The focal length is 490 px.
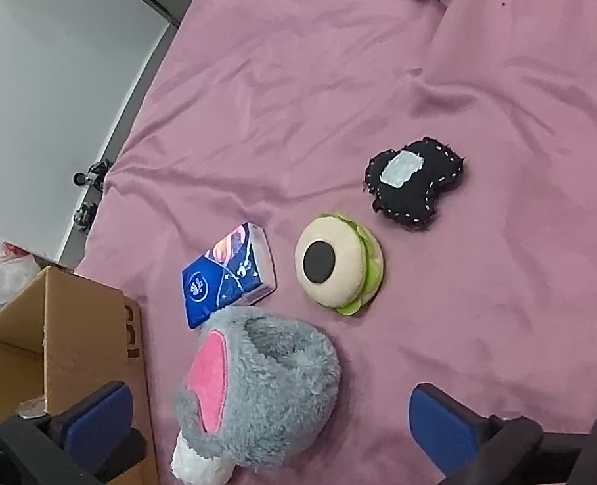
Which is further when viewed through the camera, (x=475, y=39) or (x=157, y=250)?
(x=157, y=250)

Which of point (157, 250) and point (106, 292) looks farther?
point (157, 250)

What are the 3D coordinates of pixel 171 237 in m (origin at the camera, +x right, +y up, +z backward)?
(-0.108, 0.005, -0.407)

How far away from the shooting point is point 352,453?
9.46 inches

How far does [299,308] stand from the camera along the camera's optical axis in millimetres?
303

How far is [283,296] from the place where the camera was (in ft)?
1.029

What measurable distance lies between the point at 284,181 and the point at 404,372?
167mm

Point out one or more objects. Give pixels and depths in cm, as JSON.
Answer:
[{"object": "grey plush", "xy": [260, 397], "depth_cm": 22.2}]

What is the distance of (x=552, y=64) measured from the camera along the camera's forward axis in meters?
0.252

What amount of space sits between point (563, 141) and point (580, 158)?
0.59 inches

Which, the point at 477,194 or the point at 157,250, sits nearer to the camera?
the point at 477,194

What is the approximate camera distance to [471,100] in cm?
27.2

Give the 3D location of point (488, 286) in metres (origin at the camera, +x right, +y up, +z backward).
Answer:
(0.095, -0.021, -0.230)

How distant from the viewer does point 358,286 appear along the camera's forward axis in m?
0.258

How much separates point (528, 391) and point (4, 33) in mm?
1489

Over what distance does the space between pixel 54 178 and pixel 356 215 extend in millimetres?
1302

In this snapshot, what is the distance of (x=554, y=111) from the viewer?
243mm

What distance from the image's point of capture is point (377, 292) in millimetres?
268
